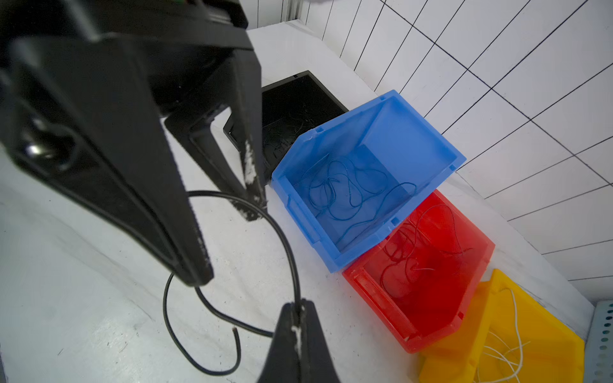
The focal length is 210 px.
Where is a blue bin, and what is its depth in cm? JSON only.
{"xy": [360, 169], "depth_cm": 41.2}
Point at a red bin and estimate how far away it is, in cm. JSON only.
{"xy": [416, 277], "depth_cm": 33.9}
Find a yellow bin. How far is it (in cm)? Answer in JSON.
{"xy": [492, 309], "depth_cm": 25.6}
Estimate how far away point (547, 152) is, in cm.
36.0
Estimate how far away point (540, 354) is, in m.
0.277
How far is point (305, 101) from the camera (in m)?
0.421
